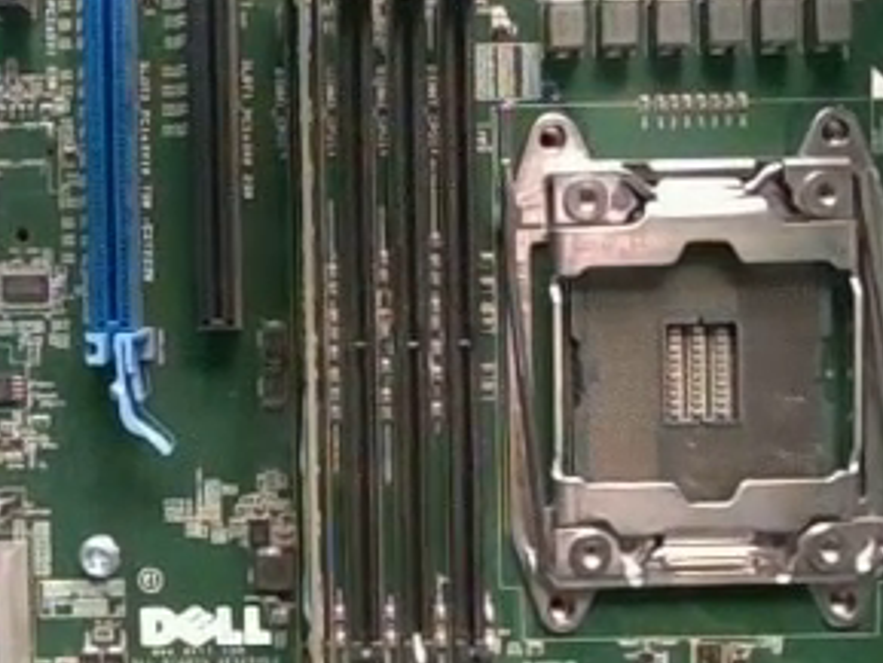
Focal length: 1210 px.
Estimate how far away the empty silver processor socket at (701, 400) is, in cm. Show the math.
Actual size ≈ 8.6 cm
Edge pixels: (699, 161), (704, 589)
Apparent size = √((704 - 699)² + (589 - 161)²) = 428 px
Distance = focal length × actual size / apparent size = 1210 × 8.6 / 428 = 24.3 cm
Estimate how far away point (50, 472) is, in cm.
25.0
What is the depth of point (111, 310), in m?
0.241
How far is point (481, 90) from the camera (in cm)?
24.5
